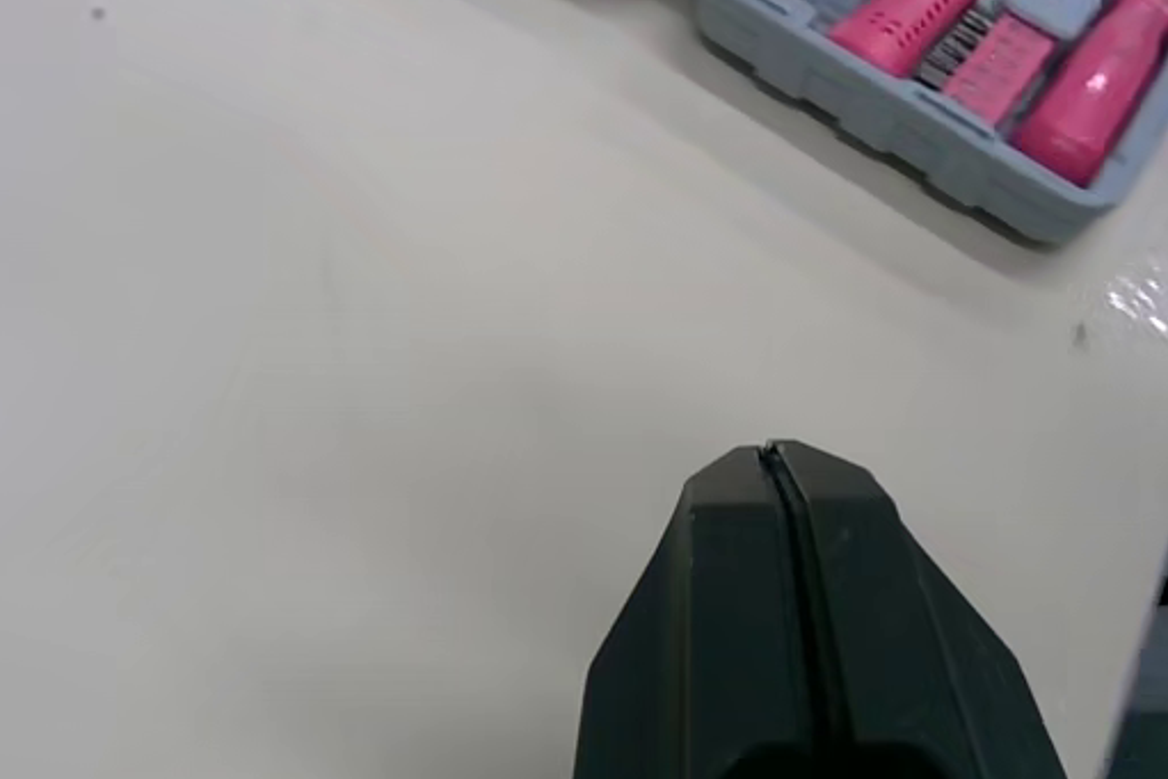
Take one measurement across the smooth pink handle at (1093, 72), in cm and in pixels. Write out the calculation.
True size ≈ 2.1 cm
Edges: (1069, 56), (1138, 101)
Size in pixels = √((1138 - 1069)² + (101 - 56)²) = 82 px
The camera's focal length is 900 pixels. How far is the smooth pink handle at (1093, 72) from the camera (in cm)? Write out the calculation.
Distance = focal length · true size / size in pixels = 900 · 2.1 / 82 = 23.0 cm
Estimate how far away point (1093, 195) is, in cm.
20.1
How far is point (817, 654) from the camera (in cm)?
6.3
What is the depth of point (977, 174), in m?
0.21
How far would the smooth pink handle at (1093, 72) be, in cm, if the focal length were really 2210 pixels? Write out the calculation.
Distance = focal length · true size / size in pixels = 2210 · 2.1 / 82 = 56.6 cm
